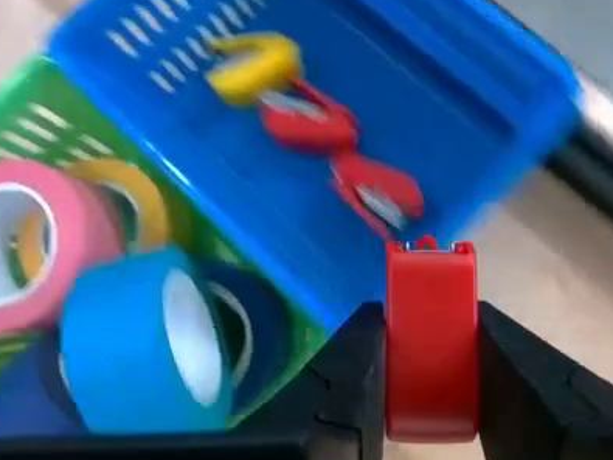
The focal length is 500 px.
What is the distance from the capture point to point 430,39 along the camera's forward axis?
19.3 cm

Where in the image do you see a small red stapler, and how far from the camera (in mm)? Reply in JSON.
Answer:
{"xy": [432, 336], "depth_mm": 89}

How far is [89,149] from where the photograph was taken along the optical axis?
226mm

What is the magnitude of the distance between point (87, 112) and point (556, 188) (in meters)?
0.191

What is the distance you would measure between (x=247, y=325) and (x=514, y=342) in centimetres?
12.2

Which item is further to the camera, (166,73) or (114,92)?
(166,73)

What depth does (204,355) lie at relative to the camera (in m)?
0.160

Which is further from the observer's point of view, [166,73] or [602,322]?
[166,73]

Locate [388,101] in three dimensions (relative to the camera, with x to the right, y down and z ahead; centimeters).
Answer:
(3.6, -5.5, 21.5)

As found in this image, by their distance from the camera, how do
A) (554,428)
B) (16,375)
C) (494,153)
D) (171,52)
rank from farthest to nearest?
(171,52) > (494,153) > (16,375) > (554,428)

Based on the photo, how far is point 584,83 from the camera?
0.197 meters

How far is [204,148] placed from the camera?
8.96 inches

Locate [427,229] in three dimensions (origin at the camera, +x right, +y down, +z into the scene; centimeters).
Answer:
(4.9, 0.0, 19.6)

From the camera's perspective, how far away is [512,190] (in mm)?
202

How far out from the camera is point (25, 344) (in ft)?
0.723

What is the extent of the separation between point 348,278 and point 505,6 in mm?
141

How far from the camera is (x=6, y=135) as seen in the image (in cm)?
20.1
